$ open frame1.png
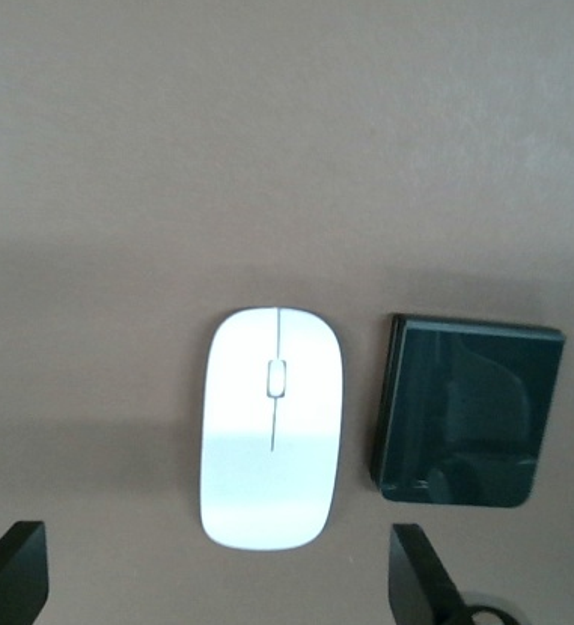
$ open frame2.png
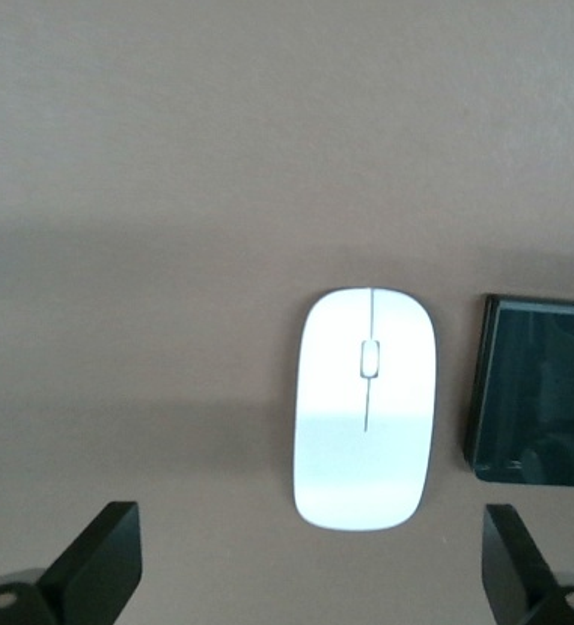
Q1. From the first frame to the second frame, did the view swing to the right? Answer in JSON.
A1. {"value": "no"}

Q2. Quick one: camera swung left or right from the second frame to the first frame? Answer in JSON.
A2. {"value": "right"}

